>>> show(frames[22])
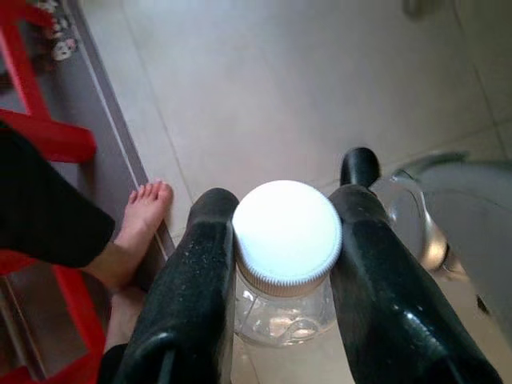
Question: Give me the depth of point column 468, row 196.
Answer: 0.206 metres

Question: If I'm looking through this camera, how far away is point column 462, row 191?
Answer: 0.212 metres

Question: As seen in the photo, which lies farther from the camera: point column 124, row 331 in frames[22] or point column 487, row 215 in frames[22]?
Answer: point column 124, row 331 in frames[22]

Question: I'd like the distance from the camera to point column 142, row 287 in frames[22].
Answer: 0.730 metres

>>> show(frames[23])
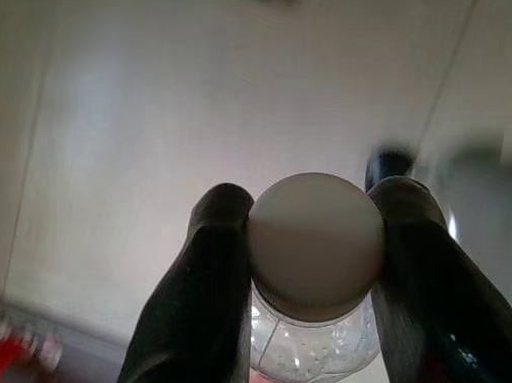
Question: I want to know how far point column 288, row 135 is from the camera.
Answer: 0.604 metres

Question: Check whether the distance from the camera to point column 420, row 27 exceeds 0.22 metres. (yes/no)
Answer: yes

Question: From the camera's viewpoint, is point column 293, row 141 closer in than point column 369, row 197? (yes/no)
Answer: no

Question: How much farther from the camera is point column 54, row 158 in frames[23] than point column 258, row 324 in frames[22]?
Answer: 0.597 metres

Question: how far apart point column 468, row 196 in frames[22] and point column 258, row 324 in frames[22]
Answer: 0.168 metres

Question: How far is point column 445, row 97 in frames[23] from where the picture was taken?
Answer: 0.546 metres

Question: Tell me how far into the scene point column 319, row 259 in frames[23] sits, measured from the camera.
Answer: 0.079 metres

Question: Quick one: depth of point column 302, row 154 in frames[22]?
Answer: 0.651 metres

